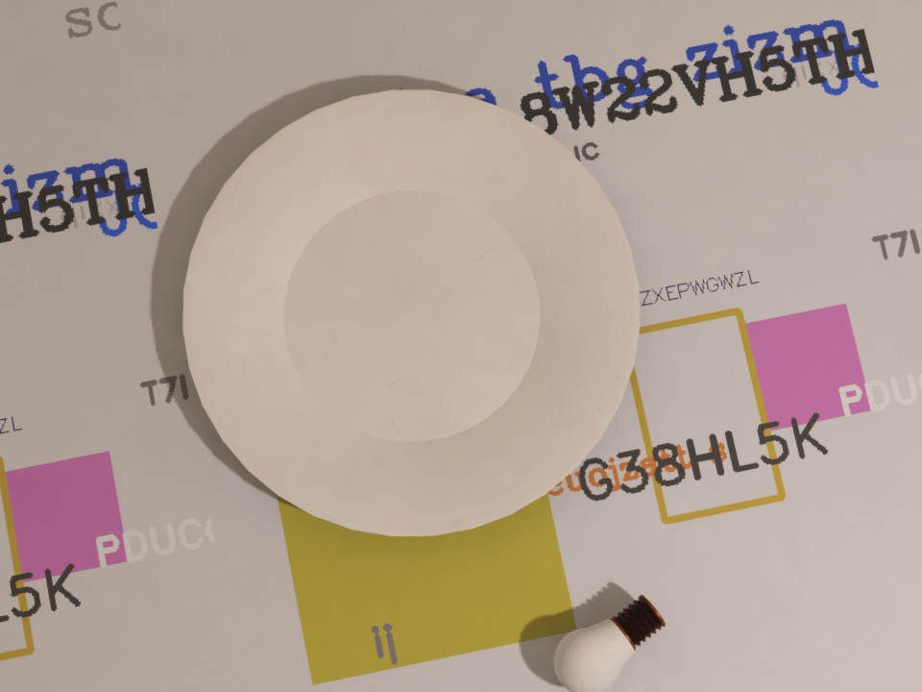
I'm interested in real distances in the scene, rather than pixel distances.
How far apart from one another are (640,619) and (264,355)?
7.59 inches

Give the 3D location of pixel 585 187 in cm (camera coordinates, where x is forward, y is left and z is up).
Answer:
(92.3, -5.3, 6.8)

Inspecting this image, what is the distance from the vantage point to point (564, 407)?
90.8cm

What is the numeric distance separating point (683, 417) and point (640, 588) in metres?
0.075

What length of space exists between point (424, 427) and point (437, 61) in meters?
0.164

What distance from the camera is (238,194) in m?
0.921

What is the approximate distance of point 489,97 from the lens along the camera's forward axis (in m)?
0.947

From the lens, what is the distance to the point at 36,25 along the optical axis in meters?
0.952

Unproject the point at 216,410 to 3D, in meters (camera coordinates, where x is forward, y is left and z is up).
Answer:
(0.902, 0.102, -0.027)

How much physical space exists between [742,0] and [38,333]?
1.119 ft

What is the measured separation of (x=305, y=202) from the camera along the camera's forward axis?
928mm

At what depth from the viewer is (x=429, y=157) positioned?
0.931m

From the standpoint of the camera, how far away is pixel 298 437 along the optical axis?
0.906 meters

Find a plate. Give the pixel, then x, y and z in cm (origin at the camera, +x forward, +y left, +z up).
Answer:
[411,312], at (92.4, 2.1, 1.4)

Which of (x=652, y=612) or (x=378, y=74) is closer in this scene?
(x=652, y=612)

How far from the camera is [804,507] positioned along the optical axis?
91.3 cm
